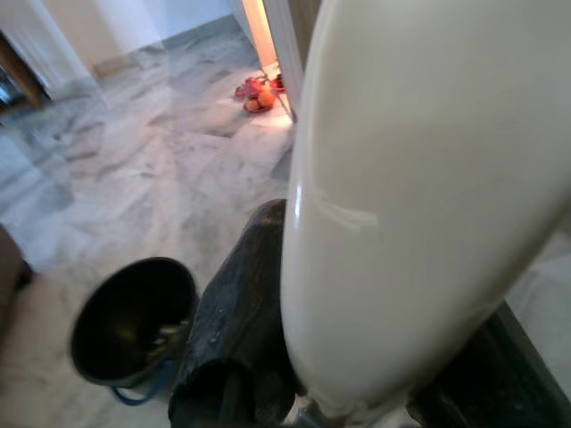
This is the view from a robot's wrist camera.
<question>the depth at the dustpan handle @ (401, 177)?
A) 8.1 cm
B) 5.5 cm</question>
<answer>B</answer>
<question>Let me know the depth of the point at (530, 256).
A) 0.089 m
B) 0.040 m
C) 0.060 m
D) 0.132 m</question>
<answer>C</answer>
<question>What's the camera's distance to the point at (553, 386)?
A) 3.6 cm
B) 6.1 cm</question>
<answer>B</answer>
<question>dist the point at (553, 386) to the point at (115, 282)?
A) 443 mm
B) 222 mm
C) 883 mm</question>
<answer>C</answer>
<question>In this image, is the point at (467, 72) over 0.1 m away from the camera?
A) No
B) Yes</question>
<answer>A</answer>
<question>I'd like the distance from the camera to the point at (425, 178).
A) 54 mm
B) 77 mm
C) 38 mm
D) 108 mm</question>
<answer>A</answer>
